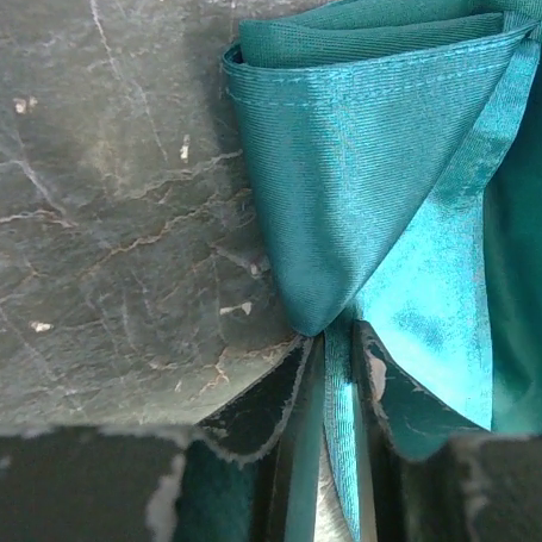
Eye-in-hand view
(1) fingertips to the fabric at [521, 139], forward component along the approach axis only?
[A] 21mm [B] 30mm [C] 42mm [D] 15mm
Solution: C
(2) is the fabric left of the jaws
[A] Yes [B] No
Solution: B
